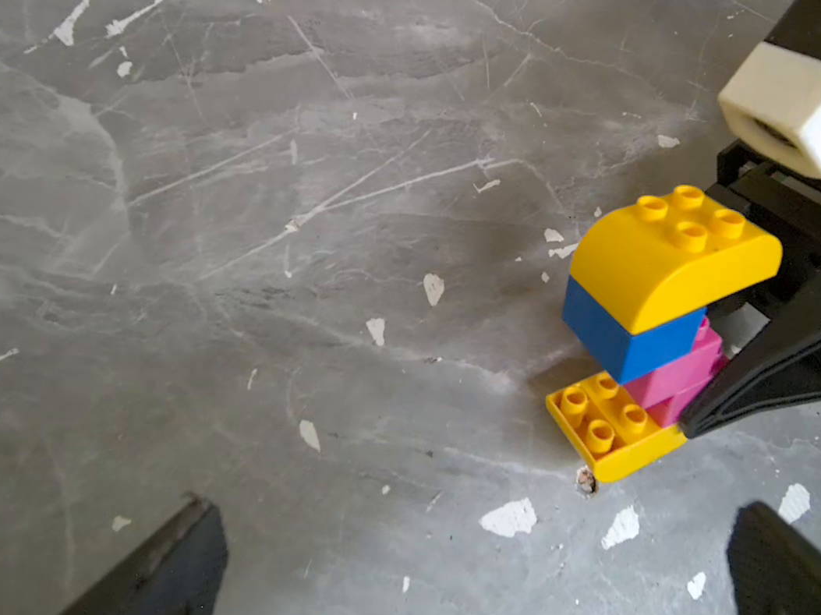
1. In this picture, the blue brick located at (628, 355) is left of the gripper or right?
Right!
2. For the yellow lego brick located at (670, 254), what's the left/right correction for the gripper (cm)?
That's 6.1cm right.
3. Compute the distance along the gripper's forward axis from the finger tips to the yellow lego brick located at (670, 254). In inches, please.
It's 3.0in.
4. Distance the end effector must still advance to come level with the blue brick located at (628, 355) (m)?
Around 0.066m forward.
